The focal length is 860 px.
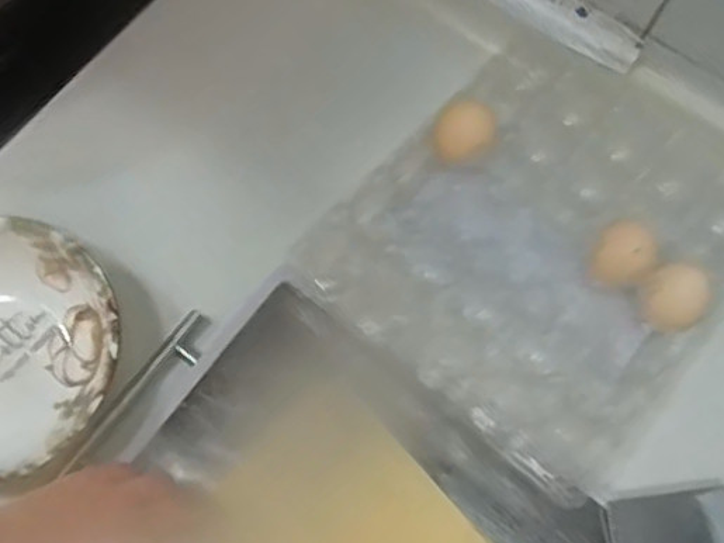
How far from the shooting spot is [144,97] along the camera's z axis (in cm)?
66.3

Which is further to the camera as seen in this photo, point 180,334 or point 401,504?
point 180,334

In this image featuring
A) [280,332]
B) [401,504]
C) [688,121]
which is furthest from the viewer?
[688,121]

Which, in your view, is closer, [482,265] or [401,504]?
[401,504]

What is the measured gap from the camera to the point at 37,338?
1.891ft

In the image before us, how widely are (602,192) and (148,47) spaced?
1.215ft

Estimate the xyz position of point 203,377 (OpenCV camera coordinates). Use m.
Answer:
(-0.107, 0.071, 0.569)

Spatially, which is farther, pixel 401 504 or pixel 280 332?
pixel 280 332

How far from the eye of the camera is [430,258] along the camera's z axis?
59.8cm

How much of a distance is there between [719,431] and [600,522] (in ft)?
0.42

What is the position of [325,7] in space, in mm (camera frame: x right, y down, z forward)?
(-29, -210, 685)

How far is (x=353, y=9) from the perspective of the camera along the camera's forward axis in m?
0.68

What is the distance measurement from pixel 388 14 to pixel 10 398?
40.2cm

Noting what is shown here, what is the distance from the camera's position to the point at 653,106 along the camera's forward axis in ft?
2.16

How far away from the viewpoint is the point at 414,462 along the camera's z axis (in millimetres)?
522

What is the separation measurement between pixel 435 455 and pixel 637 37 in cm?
34.7

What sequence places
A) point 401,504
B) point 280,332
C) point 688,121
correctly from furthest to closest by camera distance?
point 688,121 → point 280,332 → point 401,504

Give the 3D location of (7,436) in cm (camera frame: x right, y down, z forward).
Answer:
(-23.3, 10.9, 55.1)

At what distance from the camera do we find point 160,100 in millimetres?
665

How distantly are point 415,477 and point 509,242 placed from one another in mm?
184

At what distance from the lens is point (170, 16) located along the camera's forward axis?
688 mm

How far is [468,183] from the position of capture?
0.63 metres

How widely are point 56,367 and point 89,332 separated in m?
0.03
